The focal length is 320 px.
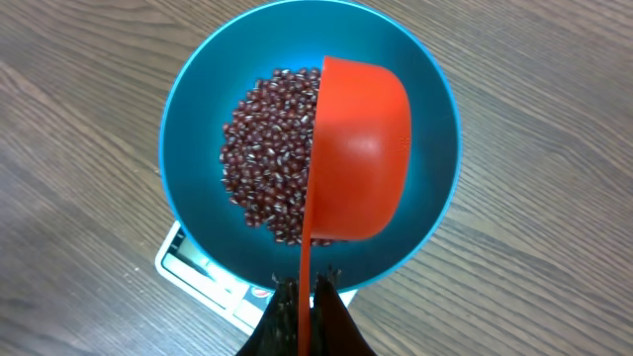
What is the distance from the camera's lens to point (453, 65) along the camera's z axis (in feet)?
0.907

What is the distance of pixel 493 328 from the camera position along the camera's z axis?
258mm

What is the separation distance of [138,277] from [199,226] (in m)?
0.140

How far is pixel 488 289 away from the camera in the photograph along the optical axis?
0.854 feet

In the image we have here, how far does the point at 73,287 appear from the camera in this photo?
0.283 meters

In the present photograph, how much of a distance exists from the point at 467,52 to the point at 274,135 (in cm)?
18.7

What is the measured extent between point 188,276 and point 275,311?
0.721 ft

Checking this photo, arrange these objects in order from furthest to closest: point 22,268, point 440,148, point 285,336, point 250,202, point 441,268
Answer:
point 22,268, point 441,268, point 250,202, point 440,148, point 285,336

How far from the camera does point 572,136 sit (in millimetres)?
265

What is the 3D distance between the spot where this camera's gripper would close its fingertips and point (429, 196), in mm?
116

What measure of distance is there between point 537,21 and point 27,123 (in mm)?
470

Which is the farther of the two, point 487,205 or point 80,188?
point 80,188

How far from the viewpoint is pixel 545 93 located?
0.270m

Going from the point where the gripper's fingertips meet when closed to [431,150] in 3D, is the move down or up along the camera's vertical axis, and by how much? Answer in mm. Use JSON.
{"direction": "up", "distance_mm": 50}

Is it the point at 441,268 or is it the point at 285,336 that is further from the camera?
the point at 441,268

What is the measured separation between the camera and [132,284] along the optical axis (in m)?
0.279

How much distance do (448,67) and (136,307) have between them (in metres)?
0.342

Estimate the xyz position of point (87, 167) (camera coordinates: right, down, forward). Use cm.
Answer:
(-20.7, -0.8, 29.0)

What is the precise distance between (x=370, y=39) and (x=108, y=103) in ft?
0.808

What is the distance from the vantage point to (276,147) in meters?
0.221

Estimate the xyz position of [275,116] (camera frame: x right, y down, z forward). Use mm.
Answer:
(-27, -42, 226)

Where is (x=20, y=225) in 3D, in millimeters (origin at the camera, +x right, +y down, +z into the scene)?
(-268, 45, 290)

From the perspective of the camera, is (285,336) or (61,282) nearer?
(285,336)

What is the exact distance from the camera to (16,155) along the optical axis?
0.970ft

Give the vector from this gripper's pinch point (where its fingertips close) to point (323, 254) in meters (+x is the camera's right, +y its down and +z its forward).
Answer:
(0.007, 0.018, 0.121)

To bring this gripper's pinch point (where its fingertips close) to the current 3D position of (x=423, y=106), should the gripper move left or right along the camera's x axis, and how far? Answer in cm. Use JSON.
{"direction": "right", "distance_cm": 6.7}

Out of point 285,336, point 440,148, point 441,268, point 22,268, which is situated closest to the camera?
point 285,336
